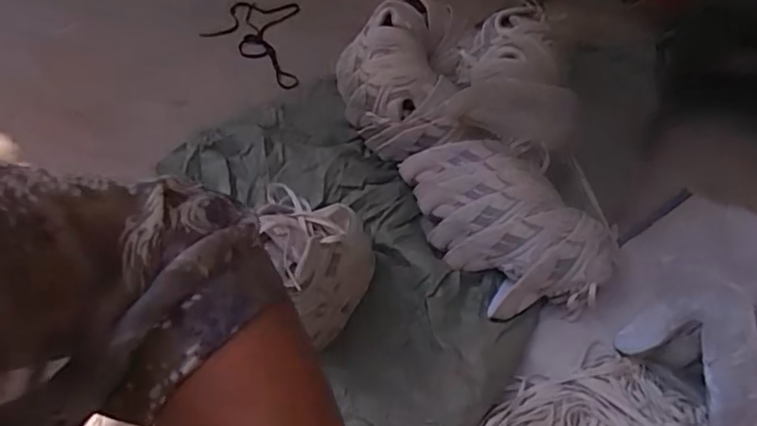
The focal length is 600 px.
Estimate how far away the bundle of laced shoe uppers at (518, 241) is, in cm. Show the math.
Edge pixels: (442, 144), (577, 311)
Physical size ≈ 33.4 cm
Size in pixels = sqrt((577 - 442)^2 + (311 - 144)^2) = 215 px
Distance = focal length * physical size / size in pixels = 600 * 33.4 / 215 = 93.2 cm
